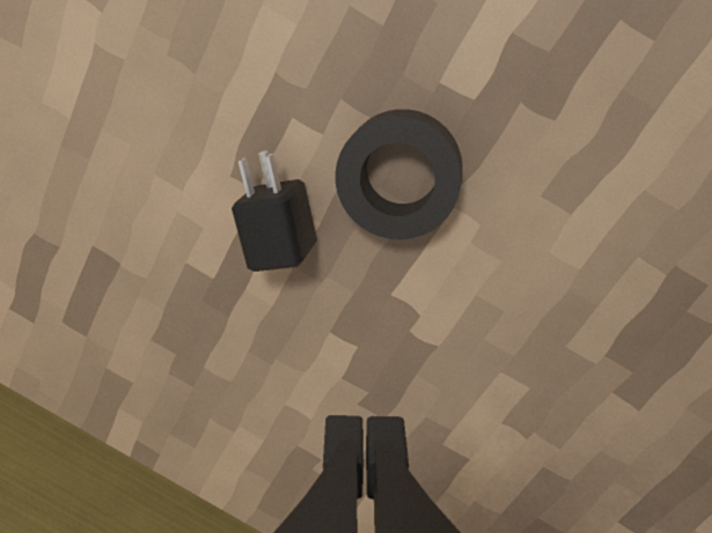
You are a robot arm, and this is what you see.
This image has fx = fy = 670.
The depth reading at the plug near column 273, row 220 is 0.283 m.
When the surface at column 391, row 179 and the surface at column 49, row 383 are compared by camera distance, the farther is the surface at column 49, row 383.
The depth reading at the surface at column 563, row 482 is 0.347 m.
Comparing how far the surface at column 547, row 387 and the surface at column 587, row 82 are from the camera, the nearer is the surface at column 587, row 82.
